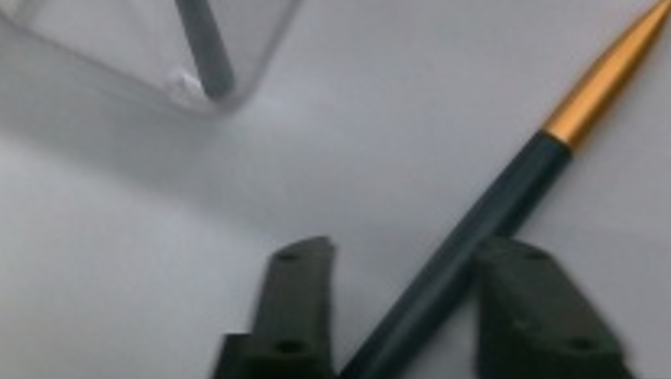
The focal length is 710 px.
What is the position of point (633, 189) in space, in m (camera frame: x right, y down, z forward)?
(0.048, 0.000, 0.114)

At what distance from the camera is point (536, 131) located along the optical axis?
0.385 ft

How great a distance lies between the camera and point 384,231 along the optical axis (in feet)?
0.370

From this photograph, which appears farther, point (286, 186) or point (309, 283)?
point (286, 186)

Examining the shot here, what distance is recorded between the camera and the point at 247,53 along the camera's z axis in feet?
0.390

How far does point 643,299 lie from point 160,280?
7.6 cm

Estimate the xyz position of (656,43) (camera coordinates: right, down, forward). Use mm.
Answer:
(55, -25, 121)

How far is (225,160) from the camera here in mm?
117

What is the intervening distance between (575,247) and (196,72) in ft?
0.223

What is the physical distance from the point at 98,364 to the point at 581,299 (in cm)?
7.3

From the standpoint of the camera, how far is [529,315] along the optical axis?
74mm

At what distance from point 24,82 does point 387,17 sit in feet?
0.206

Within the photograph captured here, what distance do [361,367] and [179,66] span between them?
58 millimetres

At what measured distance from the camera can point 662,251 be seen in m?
0.111

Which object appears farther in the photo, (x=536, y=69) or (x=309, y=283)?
(x=536, y=69)

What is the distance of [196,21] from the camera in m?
0.117

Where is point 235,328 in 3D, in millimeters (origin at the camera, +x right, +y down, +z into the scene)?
(-16, 22, 109)

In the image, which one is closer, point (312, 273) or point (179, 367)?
point (312, 273)

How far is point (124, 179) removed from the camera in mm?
117

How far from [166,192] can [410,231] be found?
40 millimetres

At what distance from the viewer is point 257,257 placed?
11.2cm
